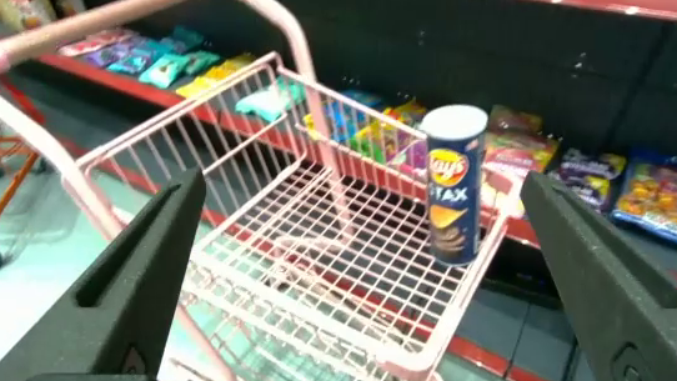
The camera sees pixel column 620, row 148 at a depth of 88 cm.
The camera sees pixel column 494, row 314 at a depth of 106 cm.
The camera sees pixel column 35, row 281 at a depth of 132 cm.
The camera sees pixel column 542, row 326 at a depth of 103 cm.
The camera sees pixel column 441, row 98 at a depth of 102 cm.
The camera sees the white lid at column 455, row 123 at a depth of 46 cm.
